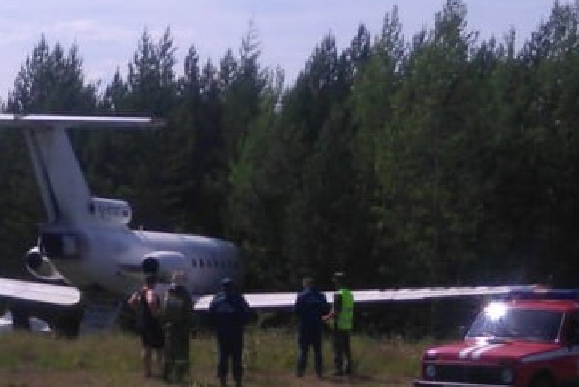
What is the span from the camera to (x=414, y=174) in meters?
45.4

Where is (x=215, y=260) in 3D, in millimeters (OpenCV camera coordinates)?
(-2064, 1883, 41972)

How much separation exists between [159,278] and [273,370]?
26.7 feet

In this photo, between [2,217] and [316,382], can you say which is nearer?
[316,382]

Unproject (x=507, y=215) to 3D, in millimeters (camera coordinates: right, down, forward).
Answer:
(6623, 691, 46019)

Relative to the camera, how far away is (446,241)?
4511 centimetres

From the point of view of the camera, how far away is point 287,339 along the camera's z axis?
29.8 m

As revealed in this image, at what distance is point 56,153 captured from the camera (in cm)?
3667

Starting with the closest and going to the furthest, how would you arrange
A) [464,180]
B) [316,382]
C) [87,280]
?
1. [316,382]
2. [87,280]
3. [464,180]

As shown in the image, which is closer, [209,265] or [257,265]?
[209,265]

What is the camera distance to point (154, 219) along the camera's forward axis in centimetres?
5390

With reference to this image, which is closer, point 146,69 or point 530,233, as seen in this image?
point 530,233

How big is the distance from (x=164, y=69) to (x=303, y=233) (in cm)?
1918

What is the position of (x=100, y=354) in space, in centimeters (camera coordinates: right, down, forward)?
(-329, 279, 2594)

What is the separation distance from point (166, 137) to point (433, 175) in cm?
1433

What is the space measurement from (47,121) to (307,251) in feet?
45.0

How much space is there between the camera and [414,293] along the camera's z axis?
3374cm

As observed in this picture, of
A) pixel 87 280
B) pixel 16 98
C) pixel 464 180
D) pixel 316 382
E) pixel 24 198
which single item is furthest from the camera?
pixel 16 98

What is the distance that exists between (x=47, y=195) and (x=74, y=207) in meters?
0.75

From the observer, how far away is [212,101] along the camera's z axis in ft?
202

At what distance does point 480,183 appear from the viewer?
148 ft

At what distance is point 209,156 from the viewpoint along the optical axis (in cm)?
5880

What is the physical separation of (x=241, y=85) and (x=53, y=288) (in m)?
25.2
